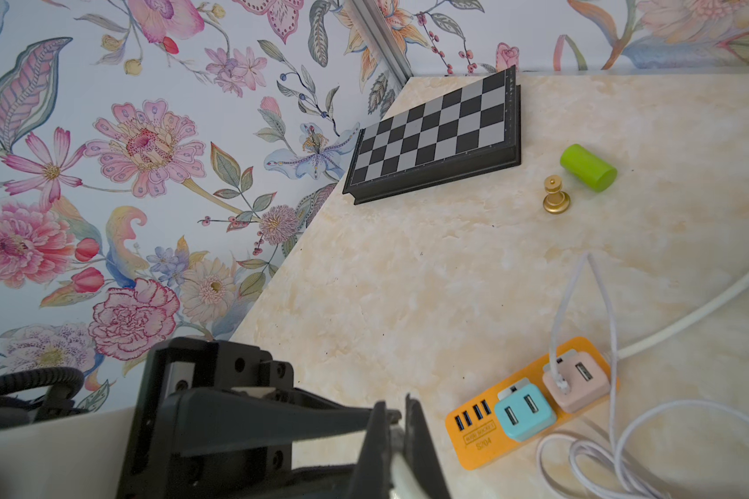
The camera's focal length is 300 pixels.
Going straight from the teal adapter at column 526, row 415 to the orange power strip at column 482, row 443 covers 7.1 cm.
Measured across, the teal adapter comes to 3.9 cm.
